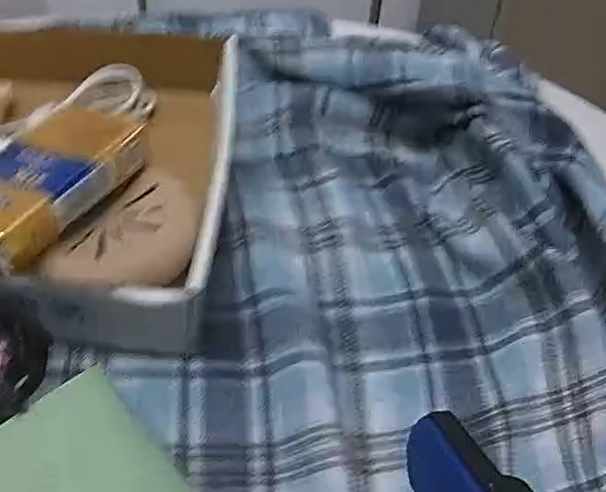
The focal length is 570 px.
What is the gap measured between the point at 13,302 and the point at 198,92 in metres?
0.19

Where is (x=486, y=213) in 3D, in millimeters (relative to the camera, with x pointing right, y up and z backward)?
(88, 15, -262)

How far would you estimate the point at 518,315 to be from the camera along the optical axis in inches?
9.53

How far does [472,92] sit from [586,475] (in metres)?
0.19

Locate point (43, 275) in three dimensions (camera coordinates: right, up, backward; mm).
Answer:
(-96, -11, -197)

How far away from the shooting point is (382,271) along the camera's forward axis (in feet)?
0.83

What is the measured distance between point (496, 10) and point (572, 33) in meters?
0.15

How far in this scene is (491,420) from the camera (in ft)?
0.68

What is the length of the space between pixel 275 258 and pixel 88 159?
8.9cm

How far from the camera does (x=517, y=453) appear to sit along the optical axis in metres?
0.20

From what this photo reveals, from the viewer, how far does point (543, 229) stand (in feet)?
0.78

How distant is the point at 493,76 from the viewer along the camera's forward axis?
29.2cm

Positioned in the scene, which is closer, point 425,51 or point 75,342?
point 75,342

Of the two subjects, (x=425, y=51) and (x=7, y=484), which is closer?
(x=7, y=484)

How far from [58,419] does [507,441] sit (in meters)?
0.16

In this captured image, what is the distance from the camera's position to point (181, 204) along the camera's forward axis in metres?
0.24

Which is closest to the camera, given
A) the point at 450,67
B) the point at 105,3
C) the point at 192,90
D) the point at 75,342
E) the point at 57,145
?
the point at 75,342

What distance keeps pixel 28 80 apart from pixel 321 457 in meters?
0.28

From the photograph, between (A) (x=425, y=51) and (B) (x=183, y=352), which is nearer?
(B) (x=183, y=352)

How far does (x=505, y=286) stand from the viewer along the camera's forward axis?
25.0cm

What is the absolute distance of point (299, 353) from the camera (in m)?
0.21

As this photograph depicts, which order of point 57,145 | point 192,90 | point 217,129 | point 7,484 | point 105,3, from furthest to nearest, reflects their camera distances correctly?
point 105,3
point 192,90
point 217,129
point 57,145
point 7,484

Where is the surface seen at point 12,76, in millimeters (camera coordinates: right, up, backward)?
(-175, 108, -307)
